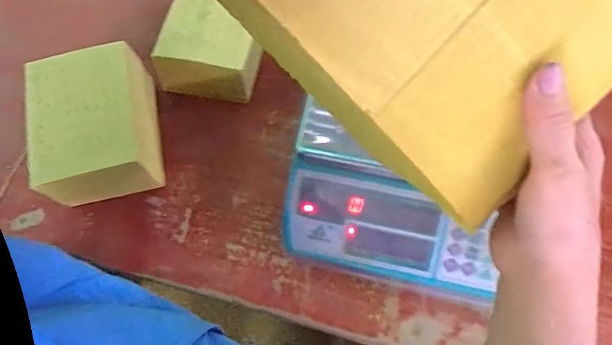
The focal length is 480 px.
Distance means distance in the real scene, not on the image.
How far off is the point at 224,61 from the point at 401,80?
0.400 meters

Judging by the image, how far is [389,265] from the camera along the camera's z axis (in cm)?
51.5

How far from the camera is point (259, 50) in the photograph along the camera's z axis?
2.015 ft

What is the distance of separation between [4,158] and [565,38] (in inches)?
23.84

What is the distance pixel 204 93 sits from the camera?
2.046 feet

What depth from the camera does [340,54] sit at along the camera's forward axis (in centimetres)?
21.5

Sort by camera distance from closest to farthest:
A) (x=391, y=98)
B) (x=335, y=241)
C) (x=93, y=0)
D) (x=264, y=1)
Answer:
(x=264, y=1)
(x=391, y=98)
(x=335, y=241)
(x=93, y=0)

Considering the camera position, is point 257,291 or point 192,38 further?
point 192,38

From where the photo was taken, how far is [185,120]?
2.044 feet

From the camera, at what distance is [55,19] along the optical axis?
718mm

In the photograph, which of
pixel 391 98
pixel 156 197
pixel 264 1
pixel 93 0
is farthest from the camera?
pixel 93 0

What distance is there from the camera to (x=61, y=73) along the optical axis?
54.3 cm

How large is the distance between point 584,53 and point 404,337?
0.361 m

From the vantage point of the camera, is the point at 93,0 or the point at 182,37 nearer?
the point at 182,37

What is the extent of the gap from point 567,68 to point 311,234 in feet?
1.037

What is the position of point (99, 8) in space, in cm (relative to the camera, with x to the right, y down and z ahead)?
(-30.6, -24.3, 71.2)

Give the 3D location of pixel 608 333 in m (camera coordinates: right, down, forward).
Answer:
(0.323, 0.172, 0.513)

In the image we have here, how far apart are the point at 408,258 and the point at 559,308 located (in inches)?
9.94

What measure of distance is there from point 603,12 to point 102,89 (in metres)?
0.470

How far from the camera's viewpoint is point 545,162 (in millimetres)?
254

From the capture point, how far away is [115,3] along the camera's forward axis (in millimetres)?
706

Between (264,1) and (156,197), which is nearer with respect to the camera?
(264,1)

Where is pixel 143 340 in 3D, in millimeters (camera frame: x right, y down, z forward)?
(-107, 111, 318)
